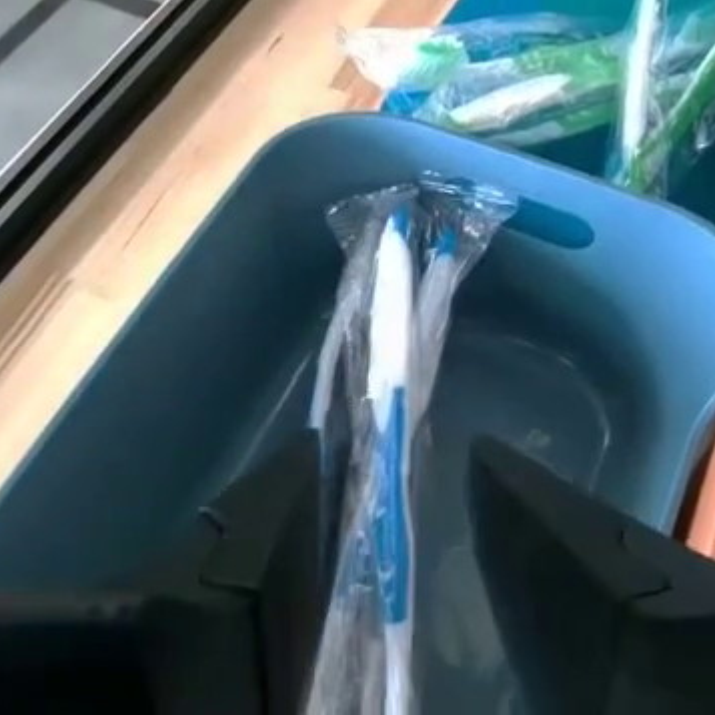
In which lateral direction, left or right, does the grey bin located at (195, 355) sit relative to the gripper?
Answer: left
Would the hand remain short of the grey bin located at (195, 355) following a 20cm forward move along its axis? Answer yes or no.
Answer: no
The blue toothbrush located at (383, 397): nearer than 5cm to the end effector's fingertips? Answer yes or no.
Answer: no
